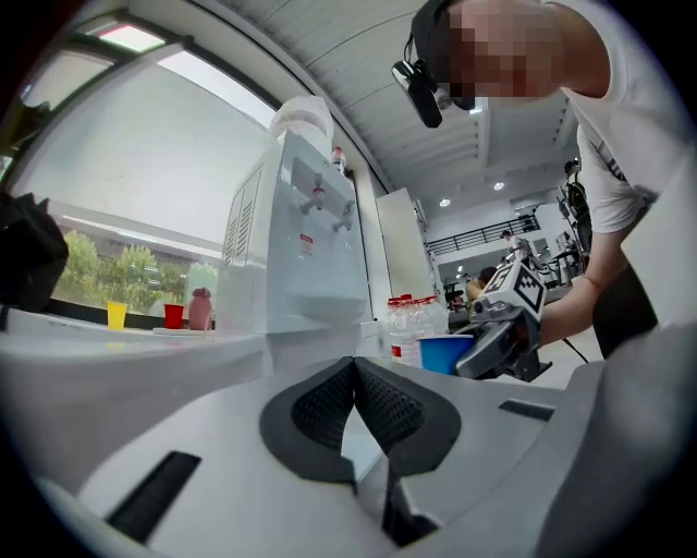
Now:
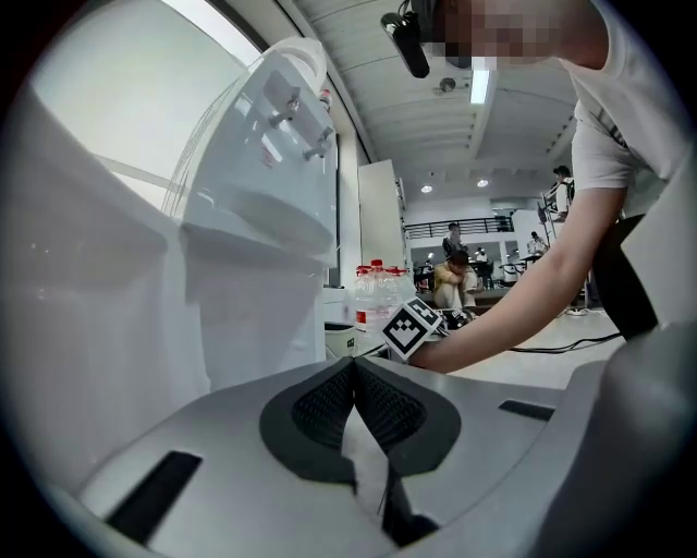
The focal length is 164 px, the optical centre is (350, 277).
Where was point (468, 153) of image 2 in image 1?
[478, 161]
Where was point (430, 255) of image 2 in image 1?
[460, 268]
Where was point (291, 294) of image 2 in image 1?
[338, 352]
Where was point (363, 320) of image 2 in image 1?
[398, 354]
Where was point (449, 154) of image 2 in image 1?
[460, 167]
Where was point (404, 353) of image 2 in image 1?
hidden
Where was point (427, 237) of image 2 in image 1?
[453, 250]
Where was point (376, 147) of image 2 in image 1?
[389, 174]
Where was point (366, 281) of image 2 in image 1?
[398, 316]
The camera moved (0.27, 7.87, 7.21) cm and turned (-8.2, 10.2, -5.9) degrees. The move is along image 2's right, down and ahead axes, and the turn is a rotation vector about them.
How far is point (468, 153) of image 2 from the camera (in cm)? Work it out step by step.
Match in image 1: (478, 161)
Lens distortion: too large to triangulate
Depth by eye ≈ 203.9 cm
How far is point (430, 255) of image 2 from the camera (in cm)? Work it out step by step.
Match in image 1: (460, 268)
Lens distortion: too large to triangulate
Depth by eye ≈ 617.1 cm
